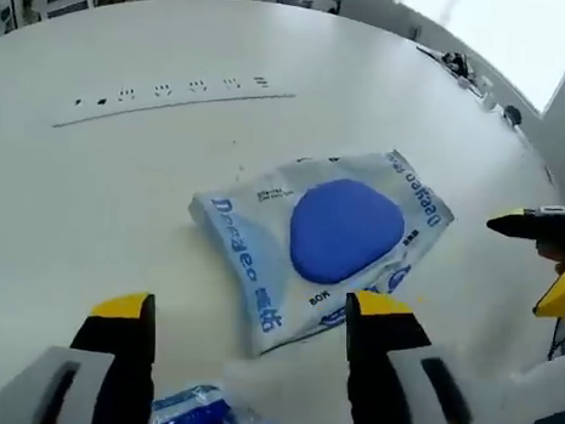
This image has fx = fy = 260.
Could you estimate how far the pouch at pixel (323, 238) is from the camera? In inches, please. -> The camera is separated from the pouch at pixel (323, 238) by 7.0 inches.
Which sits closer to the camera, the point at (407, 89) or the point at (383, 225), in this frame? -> For the point at (407, 89) versus the point at (383, 225), closer to the camera is the point at (383, 225).
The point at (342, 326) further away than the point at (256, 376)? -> yes
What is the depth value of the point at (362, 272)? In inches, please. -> In camera coordinates, the point at (362, 272) has a depth of 6.9 inches.
